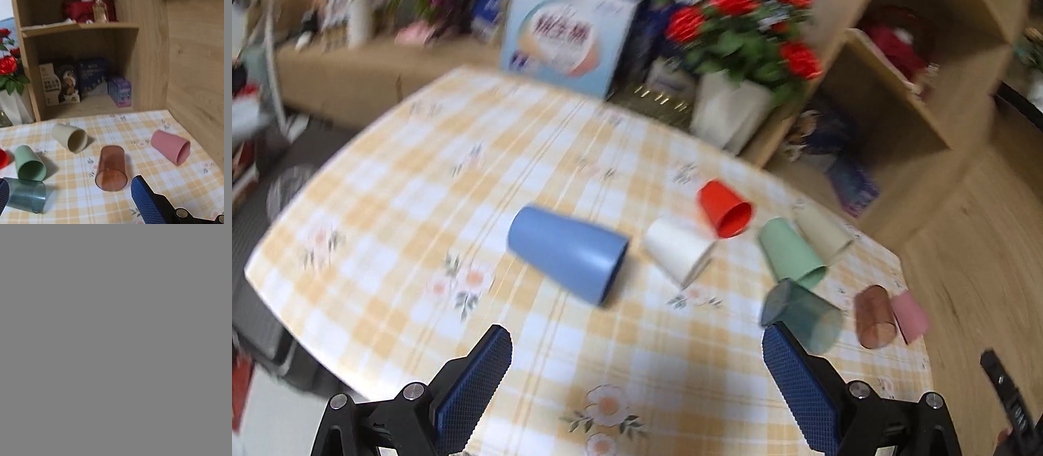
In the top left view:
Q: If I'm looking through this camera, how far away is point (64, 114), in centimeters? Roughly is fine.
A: 73 cm
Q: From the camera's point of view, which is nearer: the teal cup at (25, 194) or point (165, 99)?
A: the teal cup at (25, 194)
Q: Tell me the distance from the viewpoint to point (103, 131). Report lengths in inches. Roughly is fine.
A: 22 in
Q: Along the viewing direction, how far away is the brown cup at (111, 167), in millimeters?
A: 321 mm
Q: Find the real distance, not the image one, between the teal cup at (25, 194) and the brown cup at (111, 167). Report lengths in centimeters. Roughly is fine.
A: 18 cm
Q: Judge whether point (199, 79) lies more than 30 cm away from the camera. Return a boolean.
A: true
